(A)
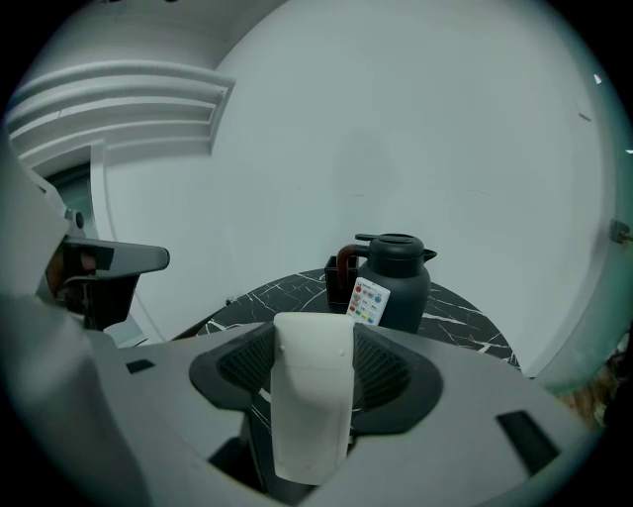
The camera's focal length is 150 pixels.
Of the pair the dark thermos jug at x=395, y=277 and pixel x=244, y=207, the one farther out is pixel x=244, y=207.
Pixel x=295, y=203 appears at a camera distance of 73.1 centimetres.
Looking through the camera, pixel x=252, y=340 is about 6.7 centimetres away.
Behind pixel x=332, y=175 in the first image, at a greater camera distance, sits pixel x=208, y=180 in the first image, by 54.2 centimetres.
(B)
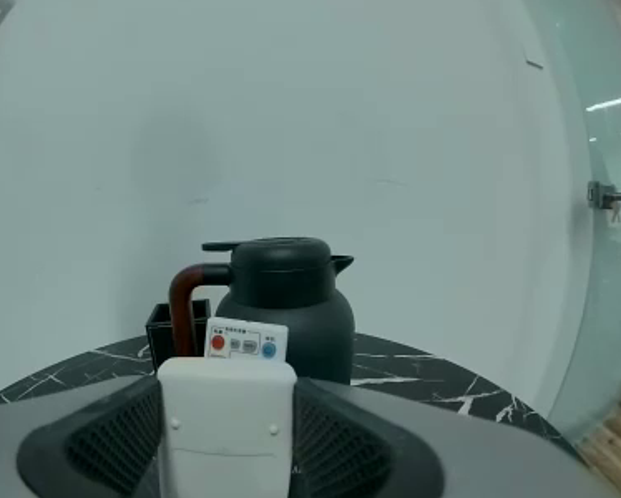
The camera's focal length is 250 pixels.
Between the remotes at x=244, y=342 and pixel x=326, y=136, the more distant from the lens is pixel x=326, y=136.
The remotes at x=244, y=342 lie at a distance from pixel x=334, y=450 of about 8.7 centimetres.
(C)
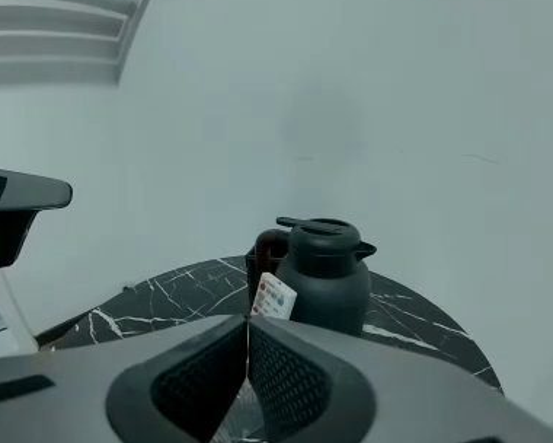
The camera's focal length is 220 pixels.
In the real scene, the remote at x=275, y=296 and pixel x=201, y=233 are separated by 81.8 centimetres, point to point.
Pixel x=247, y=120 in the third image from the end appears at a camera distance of 71.2 centimetres.
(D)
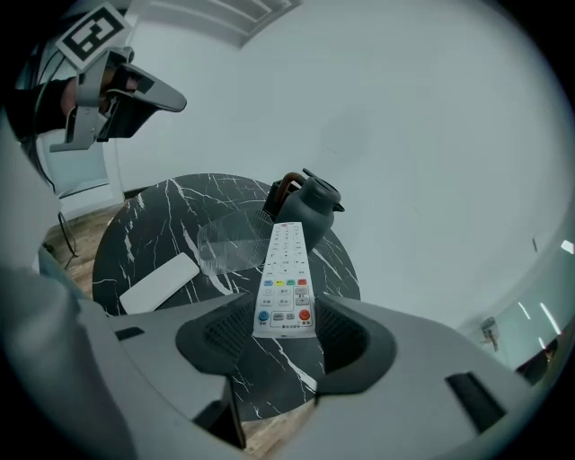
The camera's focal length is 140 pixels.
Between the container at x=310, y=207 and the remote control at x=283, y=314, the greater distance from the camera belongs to the container.
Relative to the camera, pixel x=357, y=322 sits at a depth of 6.1 centimetres.
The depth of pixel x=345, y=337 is 6.7 centimetres.
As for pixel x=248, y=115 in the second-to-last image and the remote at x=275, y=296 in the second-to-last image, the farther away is pixel x=248, y=115 in the second-to-last image.
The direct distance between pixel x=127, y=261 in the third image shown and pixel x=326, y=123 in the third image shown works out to 155.0 centimetres.
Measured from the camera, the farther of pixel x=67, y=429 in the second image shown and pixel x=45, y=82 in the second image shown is pixel x=45, y=82 in the second image shown.
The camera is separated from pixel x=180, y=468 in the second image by 7.5 centimetres.
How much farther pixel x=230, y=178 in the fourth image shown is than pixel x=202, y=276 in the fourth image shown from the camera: 33.2 centimetres.
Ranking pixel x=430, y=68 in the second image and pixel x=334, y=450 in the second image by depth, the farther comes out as pixel x=430, y=68 in the second image.
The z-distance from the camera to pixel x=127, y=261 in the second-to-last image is 135.9 centimetres.
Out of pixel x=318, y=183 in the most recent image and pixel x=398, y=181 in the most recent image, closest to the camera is pixel x=318, y=183 in the most recent image.
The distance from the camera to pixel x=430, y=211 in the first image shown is 43.1 centimetres.
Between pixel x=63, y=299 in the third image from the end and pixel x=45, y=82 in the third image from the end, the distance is 70.3 centimetres.
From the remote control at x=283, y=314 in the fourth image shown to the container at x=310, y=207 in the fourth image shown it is 22.6 centimetres.
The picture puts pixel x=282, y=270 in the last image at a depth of 14.0 centimetres.
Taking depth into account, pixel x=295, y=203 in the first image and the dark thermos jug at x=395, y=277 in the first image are 63.4 centimetres apart.
